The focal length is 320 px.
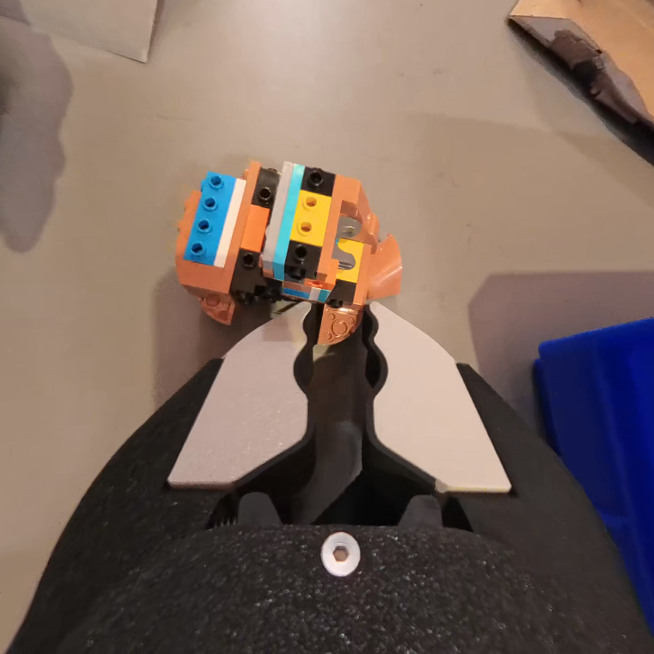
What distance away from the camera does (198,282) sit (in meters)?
0.105

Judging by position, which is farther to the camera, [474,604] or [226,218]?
[226,218]

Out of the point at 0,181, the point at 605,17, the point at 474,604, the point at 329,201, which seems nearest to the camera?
the point at 474,604

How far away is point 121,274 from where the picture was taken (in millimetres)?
139

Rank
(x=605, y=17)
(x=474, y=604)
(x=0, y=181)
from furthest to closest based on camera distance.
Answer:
1. (x=605, y=17)
2. (x=0, y=181)
3. (x=474, y=604)

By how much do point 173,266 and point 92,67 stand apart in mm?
99

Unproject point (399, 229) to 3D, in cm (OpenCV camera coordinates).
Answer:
(3.7, -4.9, 16.2)

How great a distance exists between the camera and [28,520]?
0.121 meters

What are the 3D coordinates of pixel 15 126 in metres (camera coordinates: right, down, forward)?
(-0.130, -0.084, 0.142)

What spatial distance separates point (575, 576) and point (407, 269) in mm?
128

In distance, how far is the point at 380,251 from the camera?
14.5 cm

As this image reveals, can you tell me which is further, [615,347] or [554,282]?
[554,282]

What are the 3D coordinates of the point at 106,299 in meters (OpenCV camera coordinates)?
(-0.089, -0.011, 0.137)

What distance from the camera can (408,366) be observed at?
93 mm

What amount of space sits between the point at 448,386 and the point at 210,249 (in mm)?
84

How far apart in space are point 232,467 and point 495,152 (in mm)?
202

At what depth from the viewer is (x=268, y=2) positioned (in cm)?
17.1

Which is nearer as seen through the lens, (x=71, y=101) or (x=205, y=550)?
(x=205, y=550)

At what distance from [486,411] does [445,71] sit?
0.644 feet

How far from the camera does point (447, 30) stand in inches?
7.31

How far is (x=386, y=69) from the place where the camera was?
0.575 ft

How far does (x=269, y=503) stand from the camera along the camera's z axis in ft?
0.196
